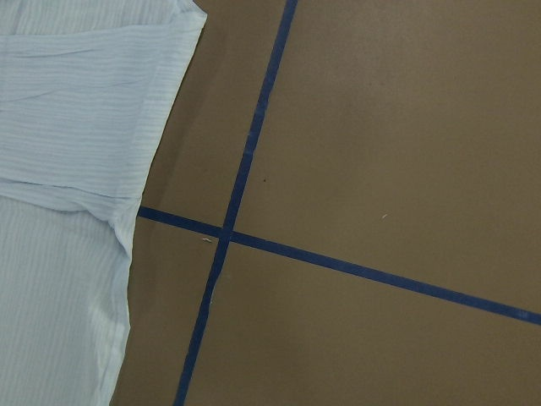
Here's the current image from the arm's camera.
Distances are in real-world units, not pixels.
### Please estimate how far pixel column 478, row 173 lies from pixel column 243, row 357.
Approx. 27.3 centimeters

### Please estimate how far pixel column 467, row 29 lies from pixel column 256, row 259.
Approx. 28.4 centimeters

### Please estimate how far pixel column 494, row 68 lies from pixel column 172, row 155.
Approx. 30.4 centimeters

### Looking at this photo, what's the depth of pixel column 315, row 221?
Approx. 35.6 centimeters

